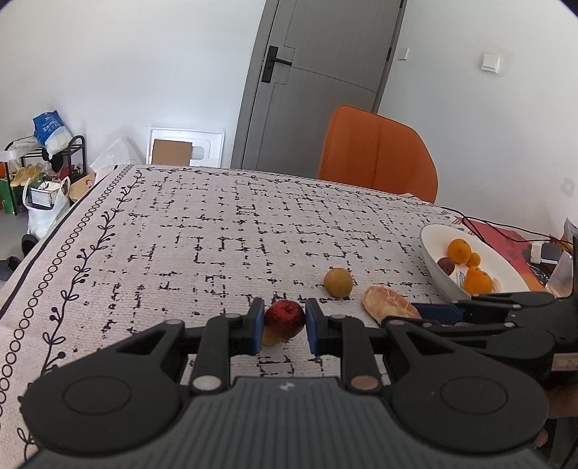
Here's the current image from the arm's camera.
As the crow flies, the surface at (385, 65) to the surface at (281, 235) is 1748mm.
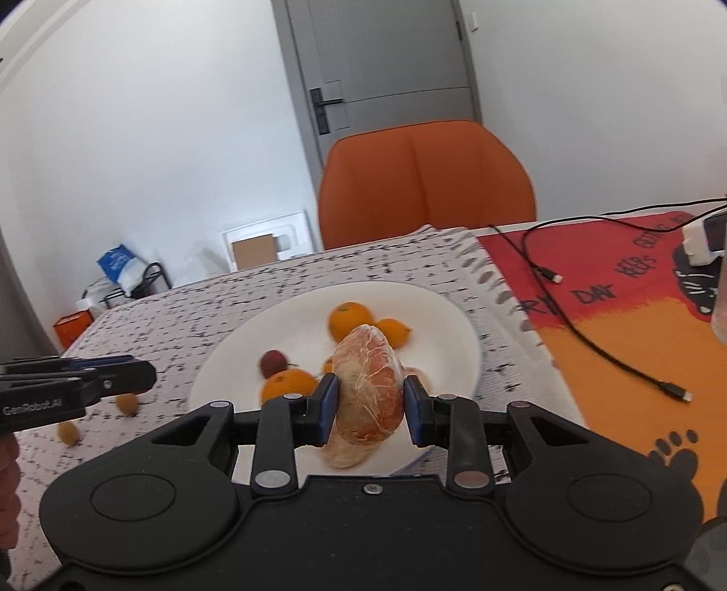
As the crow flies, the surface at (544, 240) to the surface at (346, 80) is 1381mm.
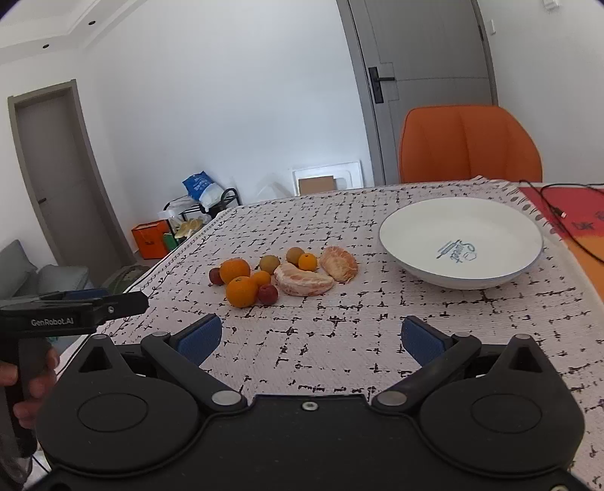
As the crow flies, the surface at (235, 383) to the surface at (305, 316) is 102mm.
